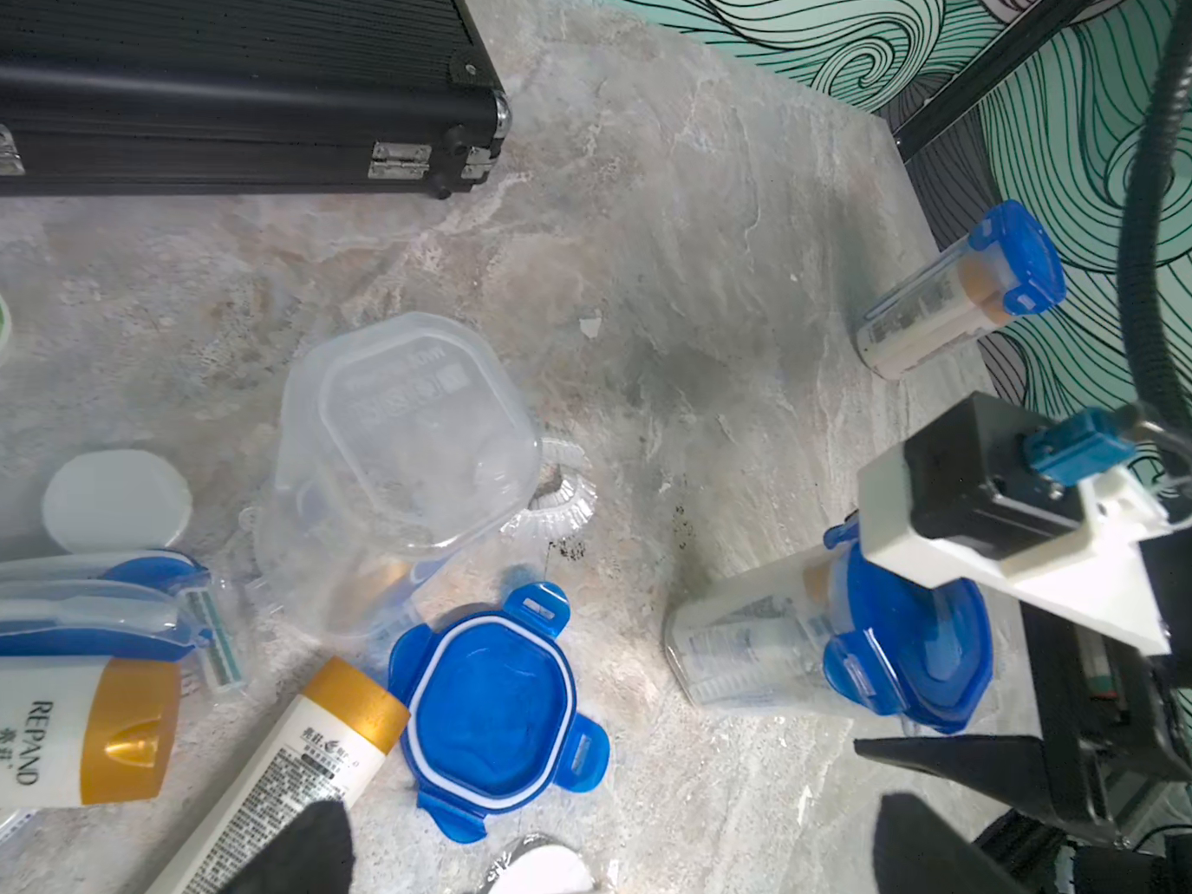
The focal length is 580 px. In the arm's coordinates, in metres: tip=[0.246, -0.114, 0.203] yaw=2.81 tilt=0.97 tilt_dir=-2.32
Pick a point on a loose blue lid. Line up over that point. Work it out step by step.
Loose blue lid: at (493, 720)
Where the gripper would land: (380, 770)
Gap right in the image: about 0.049 m
Gap up in the image: about 0.019 m
Image right, in the arm's axes = (cos(yaw), sin(yaw)) = (cos(2.81), sin(2.81)) = (-0.946, 0.326)
Image up, in the arm's axes = (-sin(yaw), cos(yaw)) = (-0.326, -0.946)
Move = gap right * image right + gap up * image up = 0.049 * (-0.946, 0.326) + 0.019 * (-0.326, -0.946) = (-0.053, -0.002) m
Goal = tip + move = (0.246, -0.114) + (-0.053, -0.002) = (0.193, -0.116) m
Length of the move = sqrt((-0.053)^2 + (-0.002)^2) = 0.053 m
Lined up before the move (within 0.02 m)? 0.053 >= 0.02, so no
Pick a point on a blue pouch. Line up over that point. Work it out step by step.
Blue pouch: at (16, 603)
Where the gripper would land: (380, 770)
Gap right in the image: about -0.126 m
Gap up in the image: about 0.051 m
Image right, in the arm's axes = (cos(yaw), sin(yaw)) = (cos(2.81), sin(2.81)) = (-0.946, 0.326)
Image up, in the arm's axes = (-sin(yaw), cos(yaw)) = (-0.326, -0.946)
Move = gap right * image right + gap up * image up = -0.126 * (-0.946, 0.326) + 0.051 * (-0.326, -0.946) = (0.103, -0.089) m
Goal = tip + move = (0.246, -0.114) + (0.103, -0.089) = (0.349, -0.203) m
Length of the move = sqrt(0.103^2 + (-0.089)^2) = 0.136 m
Lined up before the move (within 0.02 m)? 0.136 >= 0.02, so no
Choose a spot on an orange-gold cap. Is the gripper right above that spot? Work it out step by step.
Orange-gold cap: at (358, 704)
Where the gripper would land: (380, 770)
Gap right in the image: about -0.016 m
Gap up in the image: about 0.024 m
Image right, in the arm's axes = (cos(yaw), sin(yaw)) = (cos(2.81), sin(2.81)) = (-0.946, 0.326)
Image up, in the arm's axes = (-sin(yaw), cos(yaw)) = (-0.326, -0.946)
Move = gap right * image right + gap up * image up = -0.016 * (-0.946, 0.326) + 0.024 * (-0.326, -0.946) = (0.007, -0.028) m
Goal = tip + move = (0.246, -0.114) + (0.007, -0.028) = (0.253, -0.142) m
Length of the move = sqrt(0.007^2 + (-0.028)^2) = 0.029 m
Lined up (within 0.02 m)? 0.029 >= 0.02, so no
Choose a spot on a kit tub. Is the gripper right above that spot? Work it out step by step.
Kit tub: at (753, 640)
Where the gripper would land: (380, 770)
Gap right in the image: about 0.155 m
Gap up in the image: about 0.052 m
Image right, in the arm's axes = (cos(yaw), sin(yaw)) = (cos(2.81), sin(2.81)) = (-0.946, 0.326)
Image up, in the arm's axes = (-sin(yaw), cos(yaw)) = (-0.326, -0.946)
Move = gap right * image right + gap up * image up = 0.155 * (-0.946, 0.326) + 0.052 * (-0.326, -0.946) = (-0.164, 0.001) m
Goal = tip + move = (0.246, -0.114) + (-0.164, 0.001) = (0.082, -0.113) m
Length of the move = sqrt((-0.164)^2 + 0.001^2) = 0.164 m
Lined up (within 0.02 m)? 0.164 >= 0.02, so no
